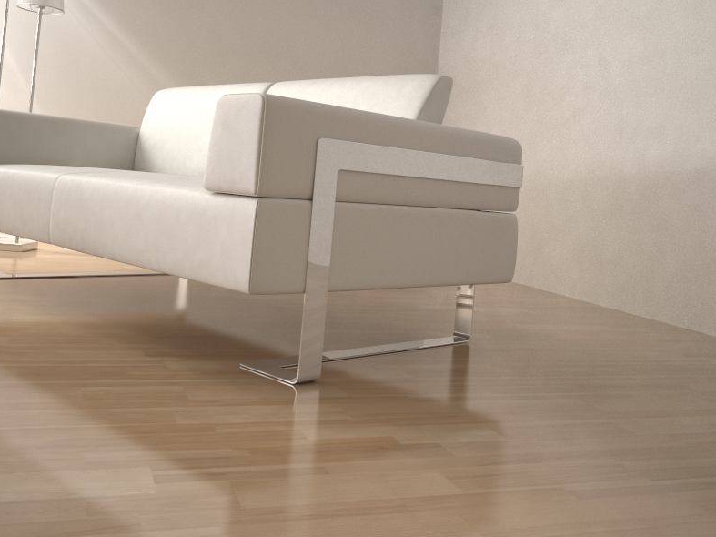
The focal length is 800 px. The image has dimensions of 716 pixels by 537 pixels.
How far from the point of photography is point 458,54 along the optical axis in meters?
4.63

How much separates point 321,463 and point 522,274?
112 inches

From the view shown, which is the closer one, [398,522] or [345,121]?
[398,522]

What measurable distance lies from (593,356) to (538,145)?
1796 mm

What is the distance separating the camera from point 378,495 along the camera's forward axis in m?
1.13

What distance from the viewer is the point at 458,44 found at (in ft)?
15.2

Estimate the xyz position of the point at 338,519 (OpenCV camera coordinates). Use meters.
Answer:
(-0.02, 0.30, 1.04)

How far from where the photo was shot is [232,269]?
62.2 inches

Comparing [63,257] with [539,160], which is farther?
[539,160]

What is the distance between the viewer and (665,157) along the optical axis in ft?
9.76

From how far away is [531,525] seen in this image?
107 cm

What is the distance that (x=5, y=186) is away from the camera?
7.79 feet

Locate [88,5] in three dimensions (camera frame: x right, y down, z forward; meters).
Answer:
(-1.46, -1.41, 4.17)

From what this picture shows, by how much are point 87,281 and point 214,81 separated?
6.32 ft

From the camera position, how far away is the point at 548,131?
3.72 meters

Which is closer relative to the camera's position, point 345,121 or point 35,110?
point 345,121

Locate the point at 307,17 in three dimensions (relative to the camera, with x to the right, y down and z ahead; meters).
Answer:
(-0.30, -1.48, 4.57)

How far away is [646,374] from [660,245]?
1.11 m

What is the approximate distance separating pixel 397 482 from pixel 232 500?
0.24 m

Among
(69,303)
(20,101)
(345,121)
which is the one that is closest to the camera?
(345,121)

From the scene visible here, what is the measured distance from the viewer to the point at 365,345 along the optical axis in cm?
213

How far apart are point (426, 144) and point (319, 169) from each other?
1.12 ft

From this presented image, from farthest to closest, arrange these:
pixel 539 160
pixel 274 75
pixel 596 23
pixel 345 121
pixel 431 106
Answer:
pixel 274 75 → pixel 539 160 → pixel 596 23 → pixel 431 106 → pixel 345 121
